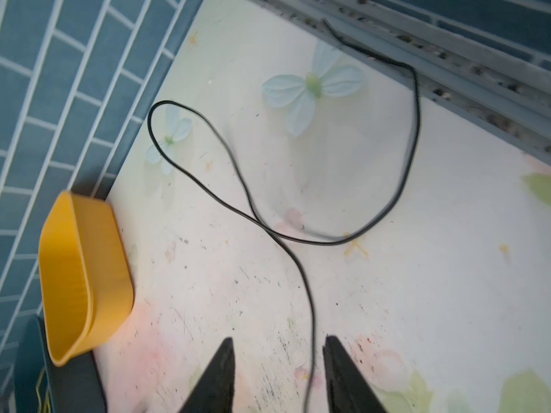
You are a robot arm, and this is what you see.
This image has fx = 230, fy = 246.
**whether the spot at (80, 379) is farther from the viewer than the spot at (351, 135)**
yes

**So how far away from us is the spot at (195, 271) in this picture in inches? Just the number.**
12.0

**What's the depth of the spot at (400, 136) in this frame in inches? Just the number.**
7.7

**Depth to the spot at (123, 191), please. In inches, please. Just the number.**
16.9

**Determine whether the spot at (472, 336) is located at a distance greater than 10 inches from the camera.**
no

